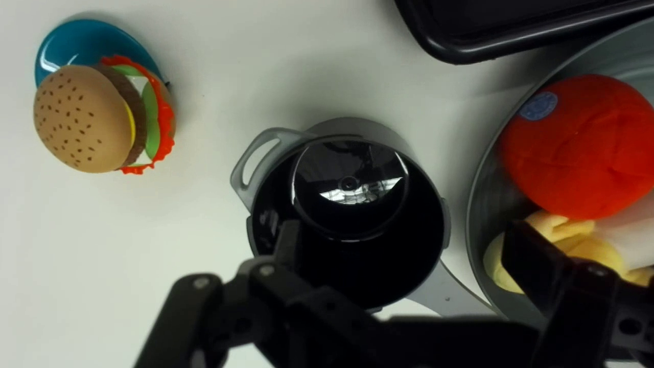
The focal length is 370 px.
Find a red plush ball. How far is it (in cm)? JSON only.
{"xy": [578, 136], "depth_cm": 19.6}
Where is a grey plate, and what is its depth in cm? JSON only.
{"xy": [619, 56], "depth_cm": 22.9}
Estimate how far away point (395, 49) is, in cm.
25.2
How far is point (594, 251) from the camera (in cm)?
22.7
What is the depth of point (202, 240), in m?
0.320
